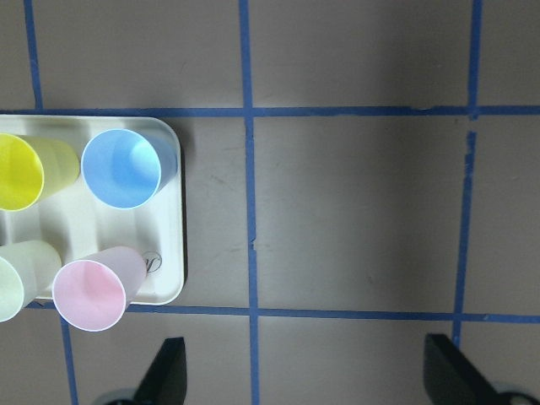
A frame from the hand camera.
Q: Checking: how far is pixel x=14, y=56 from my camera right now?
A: Close to 441 mm.
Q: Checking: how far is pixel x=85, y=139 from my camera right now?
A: Close to 446 mm.
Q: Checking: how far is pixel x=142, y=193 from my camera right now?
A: Close to 404 mm.
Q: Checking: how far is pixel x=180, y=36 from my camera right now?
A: Close to 425 mm.
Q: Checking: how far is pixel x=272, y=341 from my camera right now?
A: Close to 484 mm.
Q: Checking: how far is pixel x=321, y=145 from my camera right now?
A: Close to 436 mm.
